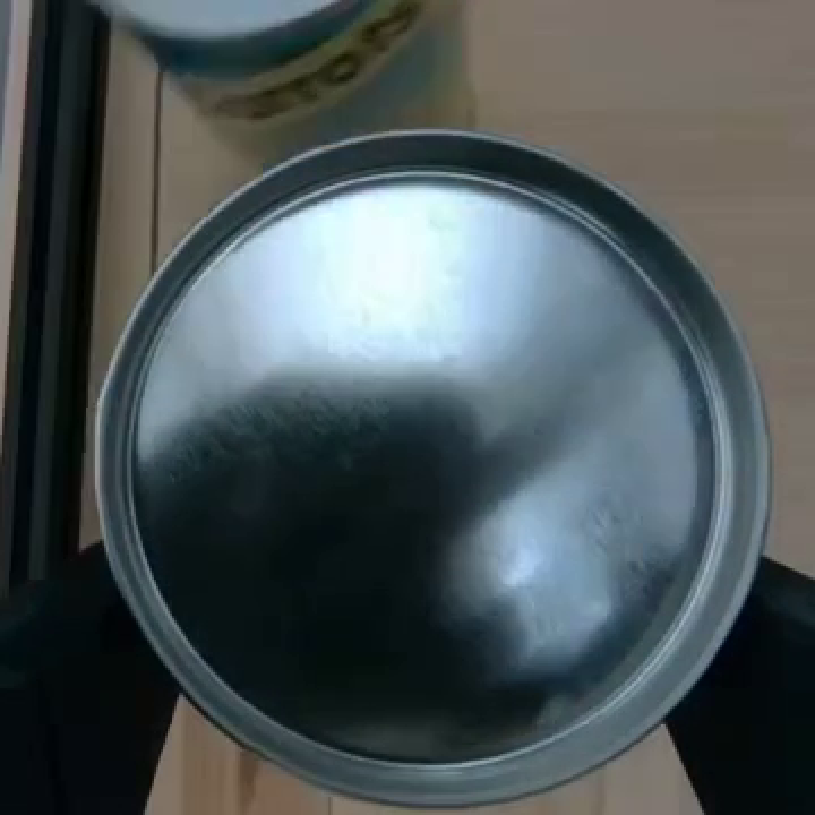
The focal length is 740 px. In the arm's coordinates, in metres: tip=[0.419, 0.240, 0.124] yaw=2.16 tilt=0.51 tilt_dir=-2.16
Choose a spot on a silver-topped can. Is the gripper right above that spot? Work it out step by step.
Silver-topped can: pixel (433, 456)
Where the gripper would land: (426, 542)
Error right in the picture ≈ 0.006 m
Error up in the picture ≈ 0.011 m
Picture right, in the arm's axes = (cos(yaw), sin(yaw)) = (cos(2.16), sin(2.16)) = (-0.556, 0.831)
Picture up, in the arm's axes = (-sin(yaw), cos(yaw)) = (-0.831, -0.556)
Move = error right × picture right + error up × picture up = 0.006 × (-0.556, 0.831) + 0.011 × (-0.831, -0.556) = (-0.012, -0.001) m
New position = tip + move = (0.419, 0.240) + (-0.012, -0.001) = (0.407, 0.239) m
Length of the move = √((-0.012)² + (-0.001)²) = 0.012 m
Lined up (within 0.02 m)? 0.012 < 0.02, so yes
